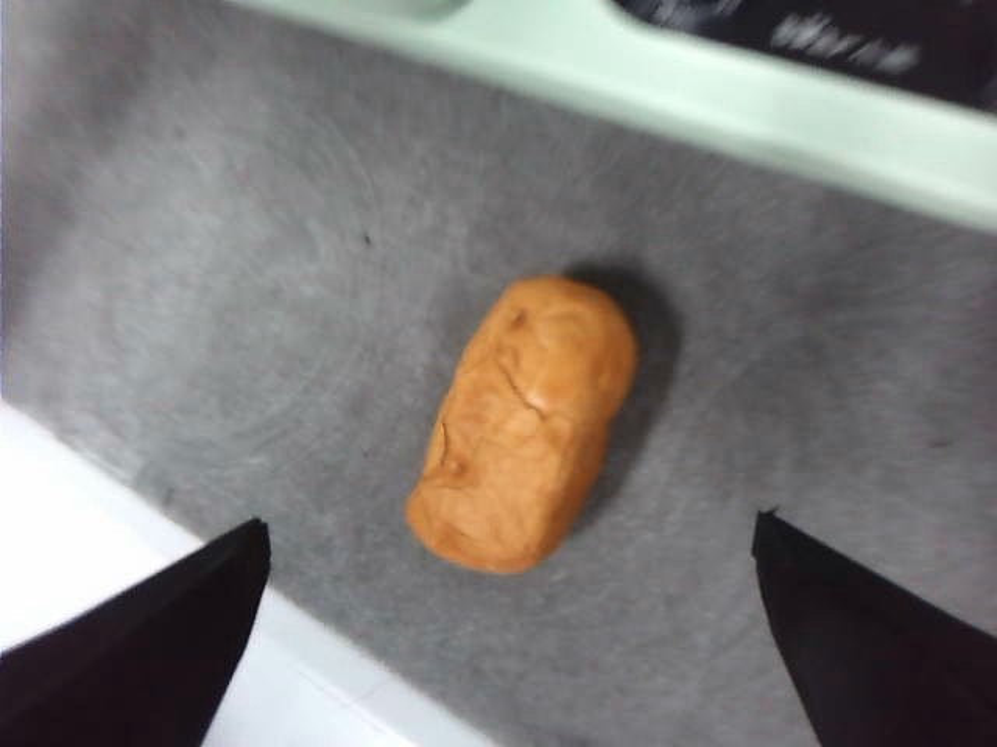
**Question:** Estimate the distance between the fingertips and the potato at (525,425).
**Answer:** 7.3 cm

